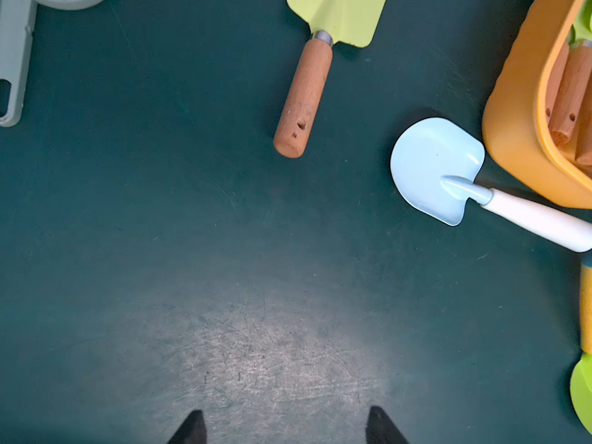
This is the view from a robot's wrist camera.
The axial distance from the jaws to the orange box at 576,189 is 15 cm.
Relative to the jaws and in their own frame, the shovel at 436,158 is 13 cm right, 3 cm up and 19 cm forward.
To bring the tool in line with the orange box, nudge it right.
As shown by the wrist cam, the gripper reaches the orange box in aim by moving up.
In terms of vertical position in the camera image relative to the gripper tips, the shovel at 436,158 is further up.
